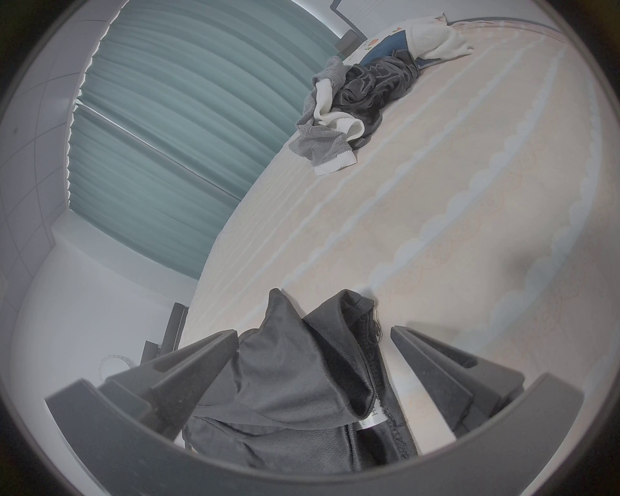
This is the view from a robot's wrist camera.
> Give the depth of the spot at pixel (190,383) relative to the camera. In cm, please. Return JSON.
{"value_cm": 5}
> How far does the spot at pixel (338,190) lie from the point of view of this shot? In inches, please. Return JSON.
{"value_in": 9}
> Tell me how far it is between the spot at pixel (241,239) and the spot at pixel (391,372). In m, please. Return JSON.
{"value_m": 0.59}
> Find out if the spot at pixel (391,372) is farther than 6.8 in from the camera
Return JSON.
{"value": false}
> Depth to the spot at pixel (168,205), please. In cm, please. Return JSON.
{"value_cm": 151}
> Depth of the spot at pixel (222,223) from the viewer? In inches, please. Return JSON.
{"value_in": 71}
